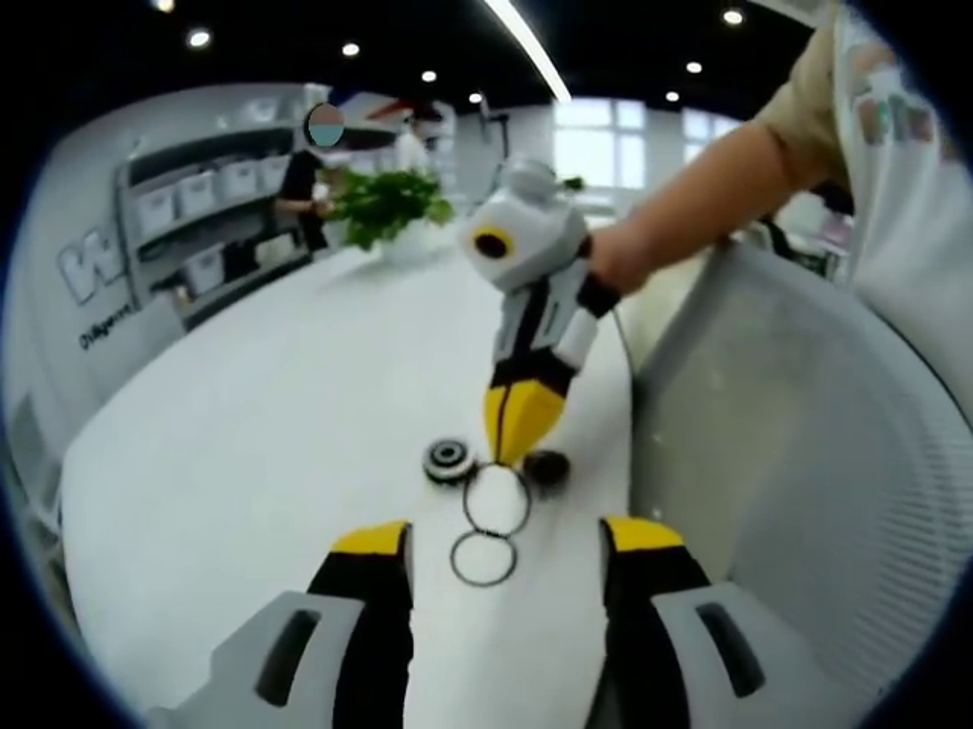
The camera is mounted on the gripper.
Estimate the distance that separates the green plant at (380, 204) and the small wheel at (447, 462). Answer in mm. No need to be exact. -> approximately 738 millimeters
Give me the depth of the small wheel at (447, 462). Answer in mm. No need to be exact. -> approximately 241 millimeters
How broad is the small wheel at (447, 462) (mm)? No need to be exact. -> approximately 41 millimeters
